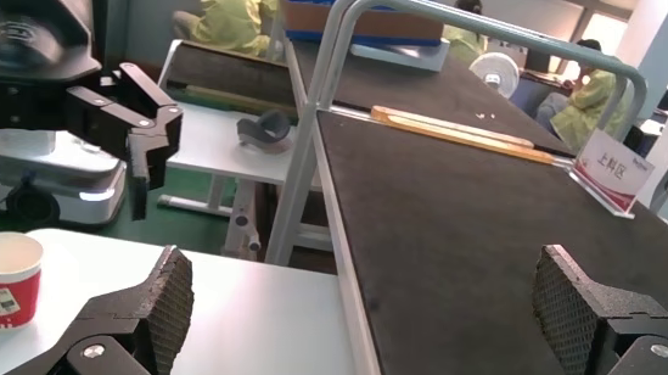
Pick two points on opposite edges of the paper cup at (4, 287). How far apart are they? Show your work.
Actual span: about 12.5 cm
Endpoints: (4, 233), (4, 328)
Span in pixels = 328 - 233 = 95 px
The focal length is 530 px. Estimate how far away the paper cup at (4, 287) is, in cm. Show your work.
Distance = focal length * actual span / span in pixels = 530 * 12.5 / 95 = 69.7 cm
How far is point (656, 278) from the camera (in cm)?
76.5
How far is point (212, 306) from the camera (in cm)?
84.9
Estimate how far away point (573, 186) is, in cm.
102.0
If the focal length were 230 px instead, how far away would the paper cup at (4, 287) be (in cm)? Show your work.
Distance = focal length * actual span / span in pixels = 230 * 12.5 / 95 = 30.3 cm
